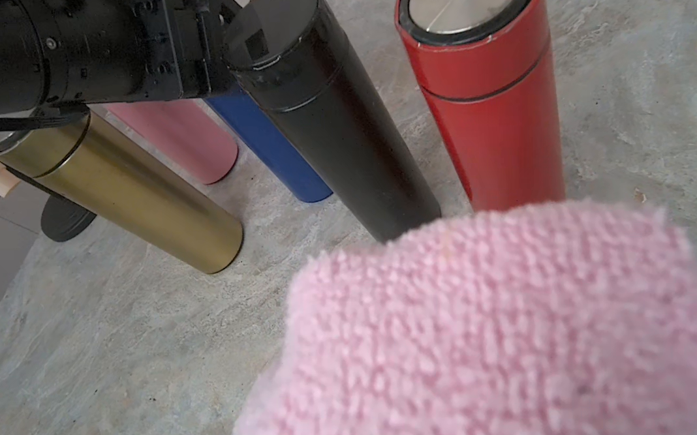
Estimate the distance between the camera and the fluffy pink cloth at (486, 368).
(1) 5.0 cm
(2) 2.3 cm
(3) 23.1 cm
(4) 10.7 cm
(1) 5.0 cm
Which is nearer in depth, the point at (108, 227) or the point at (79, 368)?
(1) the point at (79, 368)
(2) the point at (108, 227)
(1) the point at (79, 368)
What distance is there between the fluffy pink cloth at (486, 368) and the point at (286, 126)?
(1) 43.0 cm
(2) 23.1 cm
(2) 23.1 cm
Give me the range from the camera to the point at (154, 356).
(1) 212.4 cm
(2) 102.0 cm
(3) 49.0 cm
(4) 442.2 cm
(3) 49.0 cm
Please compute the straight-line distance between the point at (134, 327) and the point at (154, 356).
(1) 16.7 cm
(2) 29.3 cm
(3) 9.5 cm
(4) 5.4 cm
(4) 5.4 cm
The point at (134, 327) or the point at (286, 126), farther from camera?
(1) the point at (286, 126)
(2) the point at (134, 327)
(2) the point at (134, 327)
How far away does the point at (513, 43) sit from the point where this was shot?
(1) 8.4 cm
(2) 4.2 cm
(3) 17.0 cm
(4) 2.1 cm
(3) 17.0 cm
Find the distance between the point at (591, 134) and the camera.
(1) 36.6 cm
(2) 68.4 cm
(1) 36.6 cm
